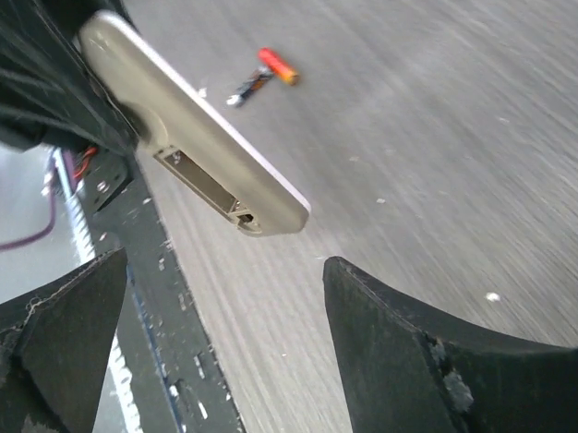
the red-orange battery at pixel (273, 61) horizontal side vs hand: Right
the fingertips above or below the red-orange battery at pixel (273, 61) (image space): Below
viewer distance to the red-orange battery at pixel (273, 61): 0.31 m
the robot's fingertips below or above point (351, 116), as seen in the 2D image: Below
